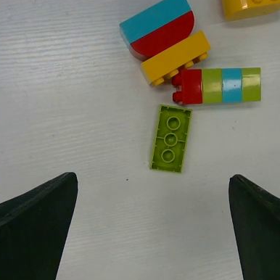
<question>my fingertips and the lime-green brick at x=171, y=137, less than 300 millimetres apart?</question>
<answer>yes</answer>
<question>Is the gripper's aim off the yellow-orange brick at x=176, y=57 by no more than 46 millimetres?</question>
<answer>yes</answer>
<question>quick check: the red-green-cyan-green strip at x=218, y=86 left or right of the tool tip</question>
<answer>right</answer>
